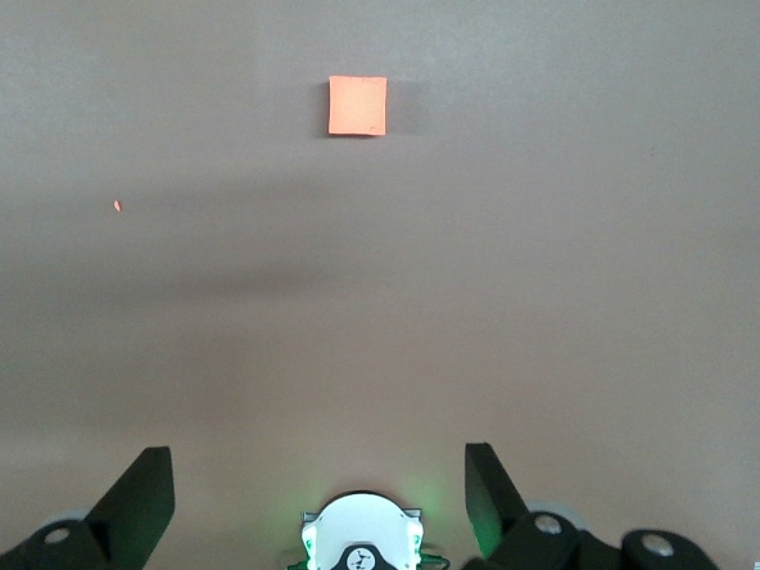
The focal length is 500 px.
Operator: What forward distance along the approach axis separates the fingertips from the orange block?
[1] 40 cm
[2] 28 cm
Robot: [1] 40 cm
Operator: The orange block sideways from the fingers: how far? I need it in centimeters. Round it.
Robot: right: 2 cm
